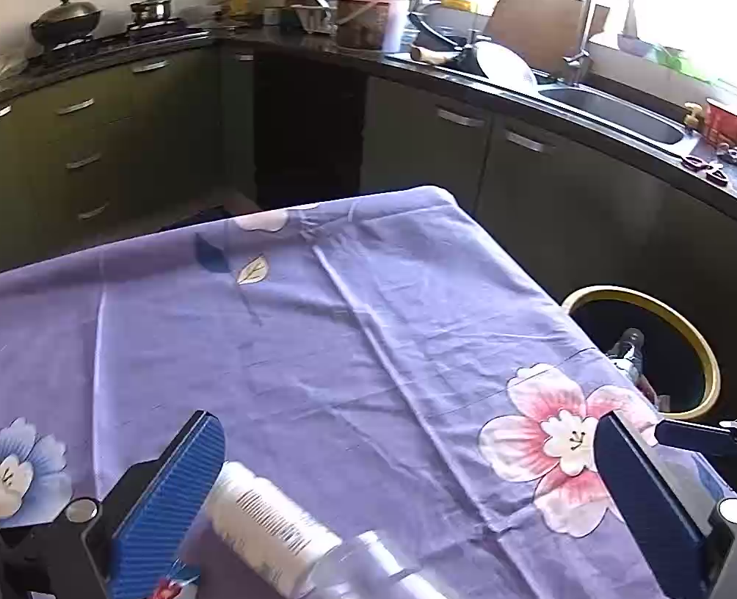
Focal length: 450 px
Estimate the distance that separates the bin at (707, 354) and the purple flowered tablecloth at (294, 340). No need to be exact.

507 mm

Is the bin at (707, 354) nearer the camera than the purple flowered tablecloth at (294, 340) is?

No.

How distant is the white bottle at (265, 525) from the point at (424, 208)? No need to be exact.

Somewhere around 424 mm.

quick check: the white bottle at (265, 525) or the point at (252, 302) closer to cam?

The white bottle at (265, 525), by the look of it.

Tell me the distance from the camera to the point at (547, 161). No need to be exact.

It's about 850 mm away.

